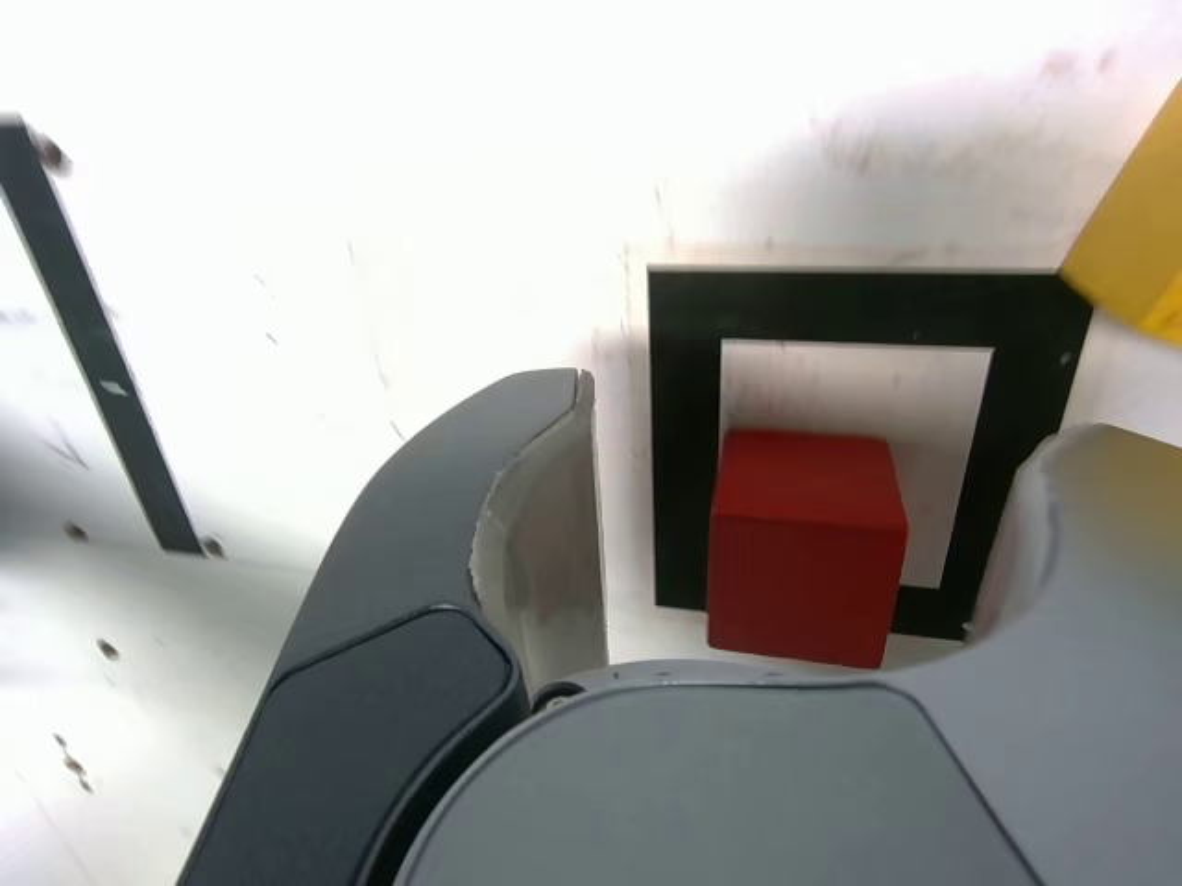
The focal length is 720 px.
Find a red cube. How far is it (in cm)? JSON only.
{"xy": [806, 517], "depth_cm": 15.1}
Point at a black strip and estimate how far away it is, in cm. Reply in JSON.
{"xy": [34, 207], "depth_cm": 20.9}
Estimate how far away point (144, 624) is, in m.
0.30
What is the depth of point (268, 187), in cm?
18.8
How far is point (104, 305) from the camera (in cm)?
22.0
